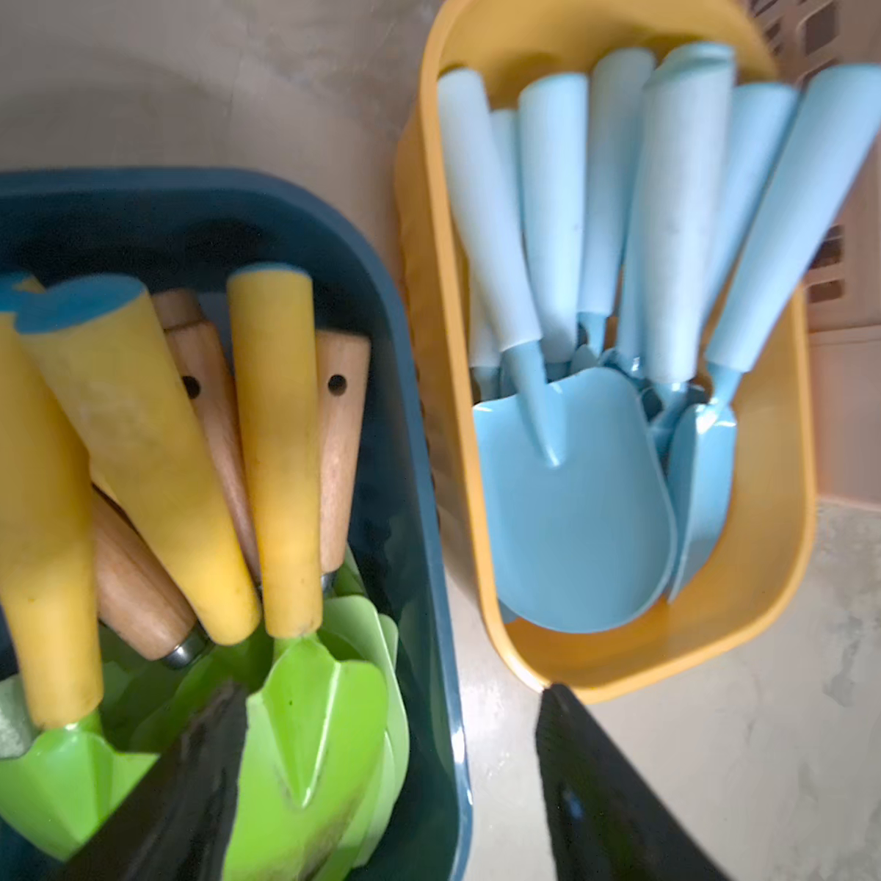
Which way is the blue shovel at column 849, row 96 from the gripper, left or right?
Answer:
Pretty sure it's right.
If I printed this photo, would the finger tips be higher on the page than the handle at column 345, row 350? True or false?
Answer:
False.
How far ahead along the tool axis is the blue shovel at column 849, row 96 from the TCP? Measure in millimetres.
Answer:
Still 135 millimetres.
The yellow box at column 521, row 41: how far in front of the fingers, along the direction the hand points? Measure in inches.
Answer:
6.1 inches more.
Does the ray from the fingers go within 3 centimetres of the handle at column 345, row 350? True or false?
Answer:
false
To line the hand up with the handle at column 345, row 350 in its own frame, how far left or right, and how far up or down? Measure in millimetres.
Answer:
Move the gripper 17 millimetres left and 39 millimetres up.
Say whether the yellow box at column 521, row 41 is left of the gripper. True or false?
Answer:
false
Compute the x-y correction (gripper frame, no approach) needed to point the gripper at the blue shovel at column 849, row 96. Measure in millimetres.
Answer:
Go 153 millimetres right and 107 millimetres up.
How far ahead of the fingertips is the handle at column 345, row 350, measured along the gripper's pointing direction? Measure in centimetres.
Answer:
8.4 centimetres.
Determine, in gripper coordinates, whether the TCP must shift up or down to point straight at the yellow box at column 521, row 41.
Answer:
Go up.
